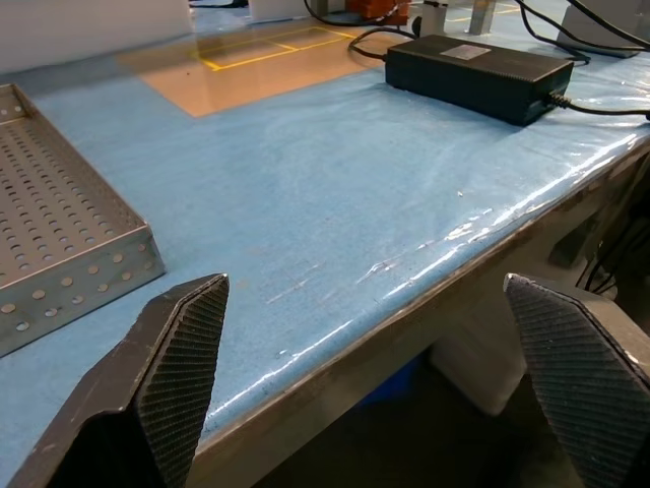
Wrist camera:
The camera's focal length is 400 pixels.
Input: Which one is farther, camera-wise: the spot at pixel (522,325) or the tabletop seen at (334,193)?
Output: tabletop seen at (334,193)
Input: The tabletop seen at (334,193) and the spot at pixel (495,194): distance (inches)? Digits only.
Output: 5.1
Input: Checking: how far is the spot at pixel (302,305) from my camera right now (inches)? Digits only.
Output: 9.4
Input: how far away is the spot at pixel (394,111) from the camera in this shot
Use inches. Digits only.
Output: 18.5
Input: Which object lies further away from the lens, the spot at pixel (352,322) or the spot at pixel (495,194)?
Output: spot at pixel (495,194)
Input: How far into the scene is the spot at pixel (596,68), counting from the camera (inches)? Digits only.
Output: 22.6
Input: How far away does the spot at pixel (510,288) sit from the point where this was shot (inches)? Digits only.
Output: 4.1
